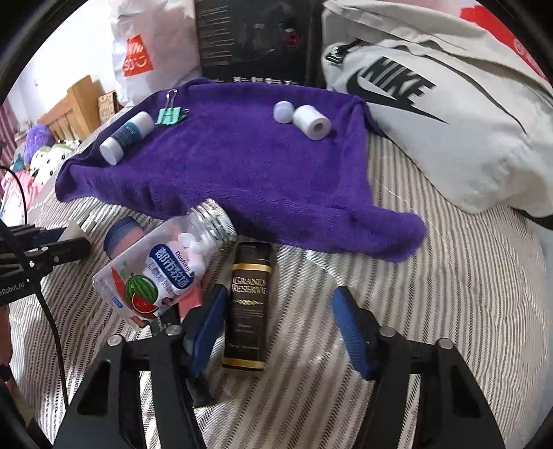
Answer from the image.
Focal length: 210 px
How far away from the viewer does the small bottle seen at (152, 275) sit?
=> 3.5 in
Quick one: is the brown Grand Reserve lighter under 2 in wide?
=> Yes
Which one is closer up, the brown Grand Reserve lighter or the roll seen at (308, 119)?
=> The brown Grand Reserve lighter
